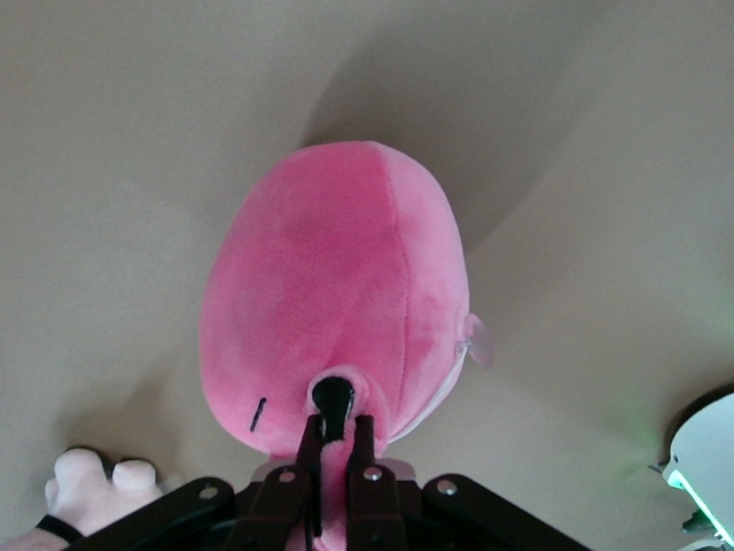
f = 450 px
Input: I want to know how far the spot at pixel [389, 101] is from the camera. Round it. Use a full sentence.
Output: The z-distance from the camera to the spot at pixel [389, 101] is 11 inches.
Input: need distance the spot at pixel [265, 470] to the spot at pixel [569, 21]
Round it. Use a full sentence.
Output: As the crow flies, the spot at pixel [265, 470] to the spot at pixel [569, 21] is 11 inches.
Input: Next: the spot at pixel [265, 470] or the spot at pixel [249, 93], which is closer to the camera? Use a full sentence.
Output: Of the spot at pixel [249, 93] and the spot at pixel [265, 470], the one nearer the lens is the spot at pixel [265, 470].
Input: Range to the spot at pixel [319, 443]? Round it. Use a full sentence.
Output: The spot at pixel [319, 443] appears at a camera distance of 5 inches.
